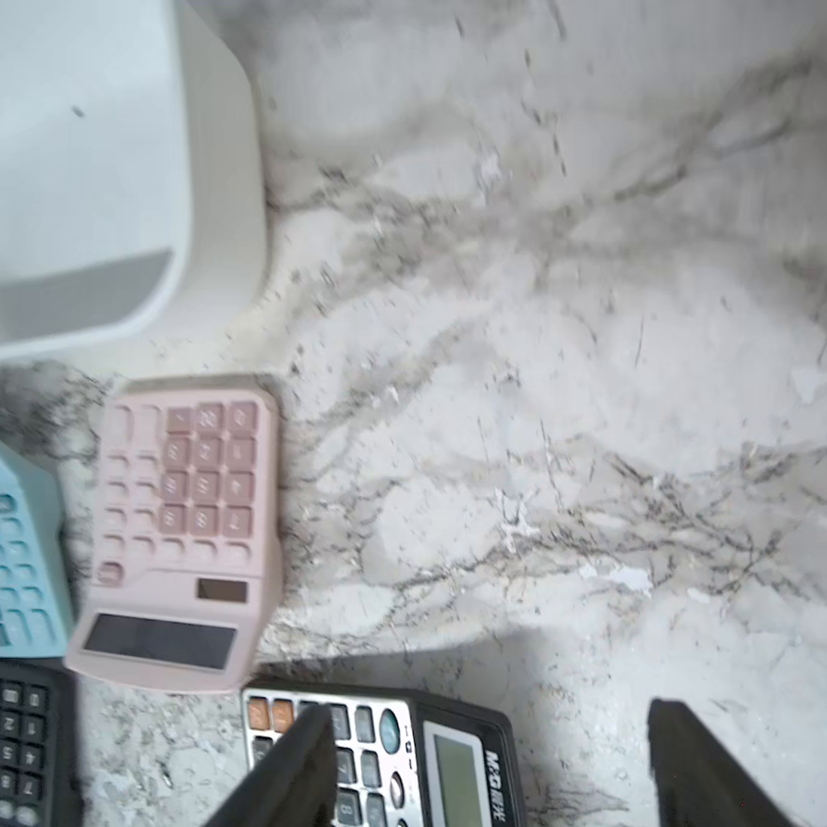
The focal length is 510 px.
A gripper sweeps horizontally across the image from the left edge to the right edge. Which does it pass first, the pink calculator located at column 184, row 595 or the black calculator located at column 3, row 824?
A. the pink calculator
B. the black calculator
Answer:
B
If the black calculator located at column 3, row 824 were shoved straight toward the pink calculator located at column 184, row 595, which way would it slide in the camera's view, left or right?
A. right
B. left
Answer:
A
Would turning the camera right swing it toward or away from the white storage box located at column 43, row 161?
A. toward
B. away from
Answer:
B
